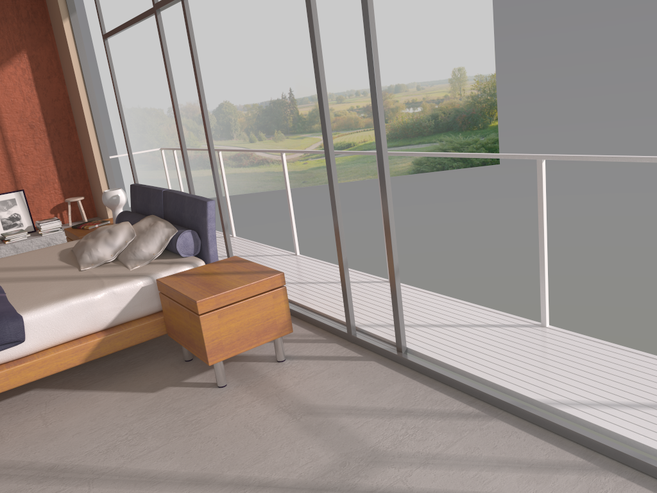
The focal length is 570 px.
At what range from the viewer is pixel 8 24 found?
22.7ft

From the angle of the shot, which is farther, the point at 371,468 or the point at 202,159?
the point at 202,159

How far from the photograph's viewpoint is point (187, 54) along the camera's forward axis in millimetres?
23082

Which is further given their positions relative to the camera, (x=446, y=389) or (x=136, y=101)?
(x=136, y=101)

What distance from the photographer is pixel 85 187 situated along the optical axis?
772cm

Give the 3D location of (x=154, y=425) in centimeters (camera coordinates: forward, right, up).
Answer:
(297, -91, -94)

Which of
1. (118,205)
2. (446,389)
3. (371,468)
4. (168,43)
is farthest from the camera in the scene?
(168,43)

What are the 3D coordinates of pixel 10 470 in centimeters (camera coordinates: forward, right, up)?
(275, -153, -108)

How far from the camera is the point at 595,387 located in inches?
105

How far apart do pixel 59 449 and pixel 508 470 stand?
216 cm

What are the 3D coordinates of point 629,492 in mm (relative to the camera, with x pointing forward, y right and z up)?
(2108, 1114, -912)

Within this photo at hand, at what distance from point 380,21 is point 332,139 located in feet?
68.4

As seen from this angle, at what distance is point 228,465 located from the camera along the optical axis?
2568 mm

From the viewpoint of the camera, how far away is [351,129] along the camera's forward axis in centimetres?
2354

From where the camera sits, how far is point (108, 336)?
3.46 metres

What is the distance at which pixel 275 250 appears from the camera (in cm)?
573

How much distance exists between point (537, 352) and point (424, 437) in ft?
2.91

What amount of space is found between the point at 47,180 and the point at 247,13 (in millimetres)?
17249

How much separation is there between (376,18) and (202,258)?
20.6 m

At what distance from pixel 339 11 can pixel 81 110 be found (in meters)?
17.3

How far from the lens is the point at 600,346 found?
119 inches

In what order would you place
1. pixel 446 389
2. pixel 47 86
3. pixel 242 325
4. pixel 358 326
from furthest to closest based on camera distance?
1. pixel 47 86
2. pixel 358 326
3. pixel 242 325
4. pixel 446 389

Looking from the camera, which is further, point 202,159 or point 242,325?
point 202,159
